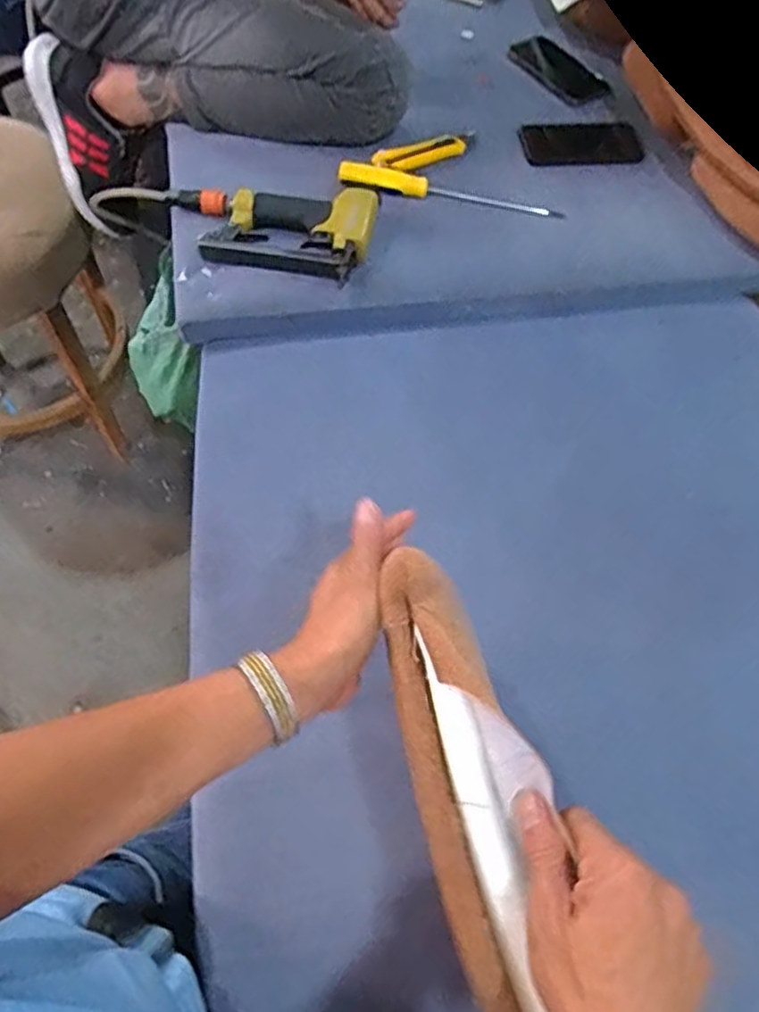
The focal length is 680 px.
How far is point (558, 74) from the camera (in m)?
0.997
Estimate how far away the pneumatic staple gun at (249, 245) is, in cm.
81.0
